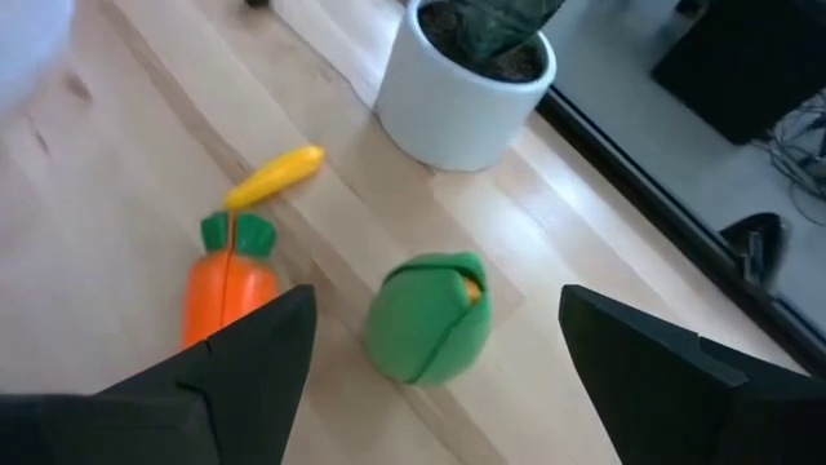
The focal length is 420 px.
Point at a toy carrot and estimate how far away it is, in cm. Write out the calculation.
Location: (234, 283)
Edges: (190, 277), (276, 286)
Apparent size = √((276 − 190)² + (286 − 277)²) = 86 px
True size ≈ 3.4 cm
Depth = focal length × true size / apparent size = 420 × 3.4 / 86 = 16.6 cm
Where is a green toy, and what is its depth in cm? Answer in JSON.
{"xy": [429, 320], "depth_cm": 14.8}
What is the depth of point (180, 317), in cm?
19.1
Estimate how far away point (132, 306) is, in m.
0.187
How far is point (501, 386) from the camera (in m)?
0.219
